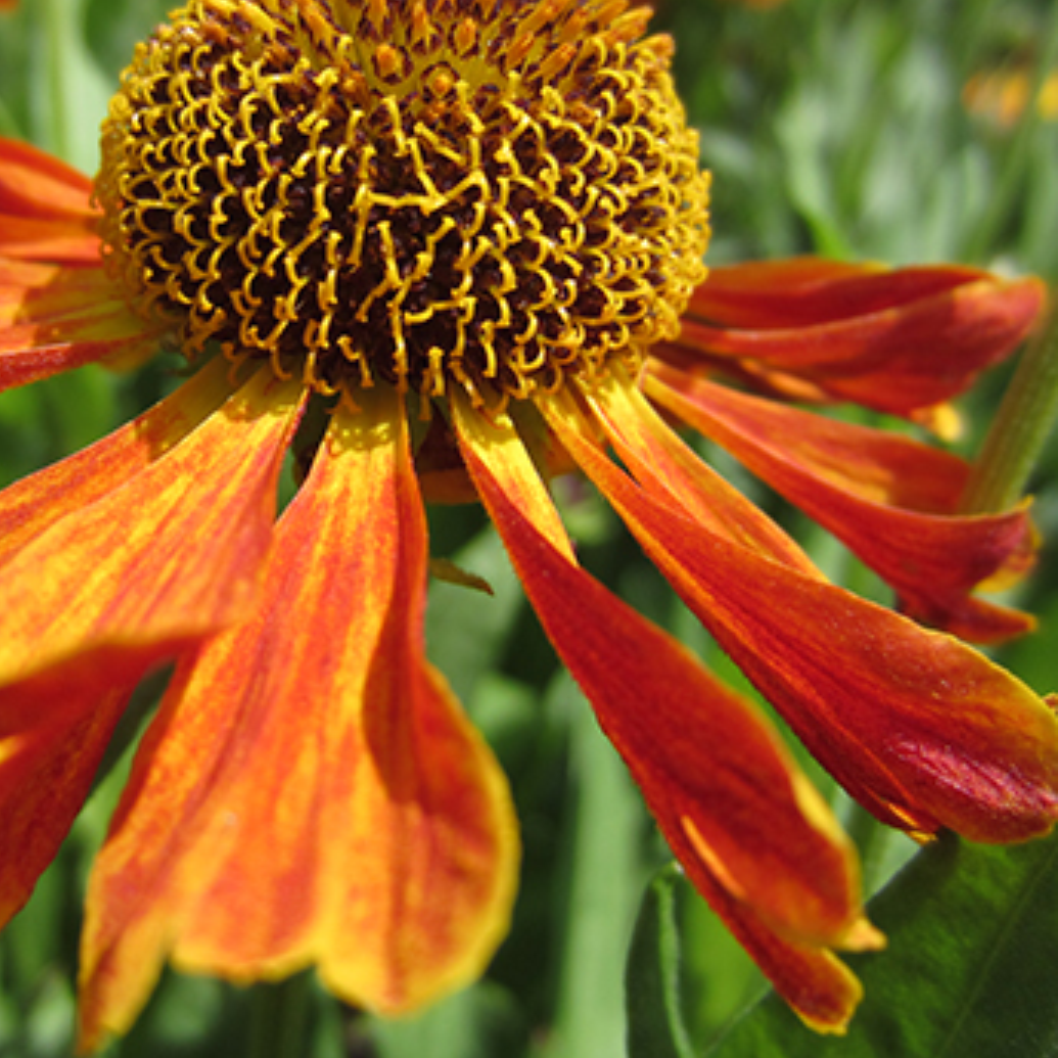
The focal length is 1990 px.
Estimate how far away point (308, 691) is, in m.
0.065
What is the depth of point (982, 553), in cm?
7.7
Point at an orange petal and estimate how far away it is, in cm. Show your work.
Pixel: (311, 777)
Edge pixels: (249, 979), (403, 415)
Size in pixels = √((403 - 249)² + (979 - 415)²) = 585 px
Physical size ≈ 1.8 cm
Distance from the camera = focal length × physical size / size in pixels = 1990 × 1.8 / 585 = 6.1 cm
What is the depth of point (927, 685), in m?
0.066
